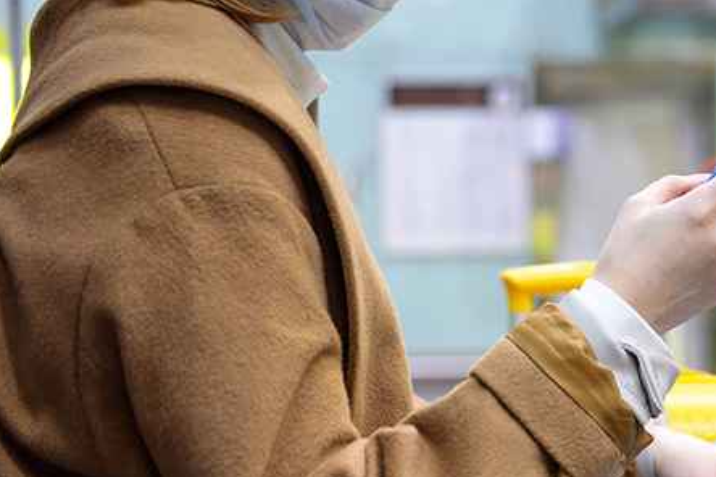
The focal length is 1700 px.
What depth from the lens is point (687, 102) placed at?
10.4 m

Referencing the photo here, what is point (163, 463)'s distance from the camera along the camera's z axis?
3.04 feet

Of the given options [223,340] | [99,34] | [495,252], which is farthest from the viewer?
[495,252]

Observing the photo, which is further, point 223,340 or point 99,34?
point 99,34

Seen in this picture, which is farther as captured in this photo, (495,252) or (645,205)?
(495,252)

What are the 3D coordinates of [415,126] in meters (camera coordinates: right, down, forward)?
(0.31, -0.60, 9.13)

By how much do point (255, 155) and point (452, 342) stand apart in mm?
8282

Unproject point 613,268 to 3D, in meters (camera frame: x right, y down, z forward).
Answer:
(0.16, 0.02, 1.03)

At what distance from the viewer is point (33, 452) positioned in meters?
1.03

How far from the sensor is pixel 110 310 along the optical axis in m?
0.94

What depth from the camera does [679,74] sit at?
1025 cm

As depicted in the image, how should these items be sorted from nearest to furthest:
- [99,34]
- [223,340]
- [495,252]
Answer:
1. [223,340]
2. [99,34]
3. [495,252]

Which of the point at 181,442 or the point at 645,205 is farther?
the point at 645,205

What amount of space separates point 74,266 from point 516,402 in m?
0.26

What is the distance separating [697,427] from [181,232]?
40.1 inches

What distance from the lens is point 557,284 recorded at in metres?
1.97

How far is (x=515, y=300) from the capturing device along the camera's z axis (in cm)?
208

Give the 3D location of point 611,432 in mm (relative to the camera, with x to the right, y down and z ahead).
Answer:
(144, 110, 954)

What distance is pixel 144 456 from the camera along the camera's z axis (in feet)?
3.18

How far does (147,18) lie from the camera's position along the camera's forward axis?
1076 millimetres

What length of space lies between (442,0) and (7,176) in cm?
859

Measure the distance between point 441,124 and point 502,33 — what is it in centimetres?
81

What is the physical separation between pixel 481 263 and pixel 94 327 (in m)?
8.23
